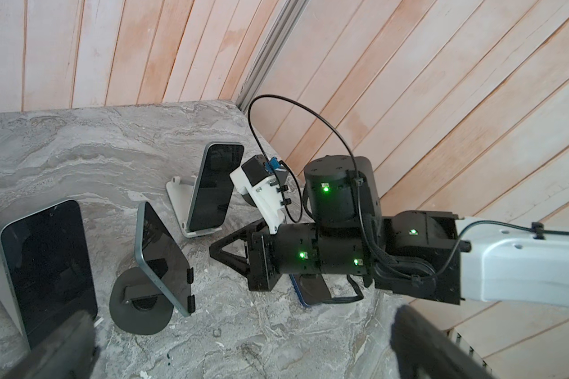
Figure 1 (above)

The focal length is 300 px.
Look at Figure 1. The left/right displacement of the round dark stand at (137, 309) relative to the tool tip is 132 mm left.
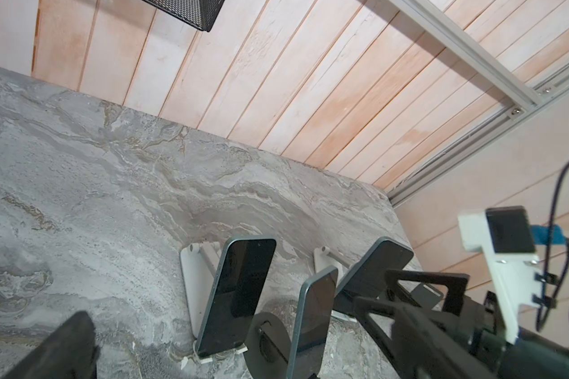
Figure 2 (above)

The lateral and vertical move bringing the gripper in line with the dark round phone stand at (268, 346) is 38 mm right and 320 mm down.
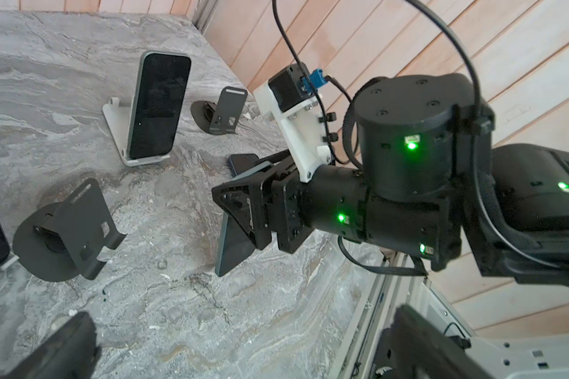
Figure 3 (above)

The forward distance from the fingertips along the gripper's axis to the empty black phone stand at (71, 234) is 165 mm.
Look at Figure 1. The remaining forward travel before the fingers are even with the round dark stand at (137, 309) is 203 mm.
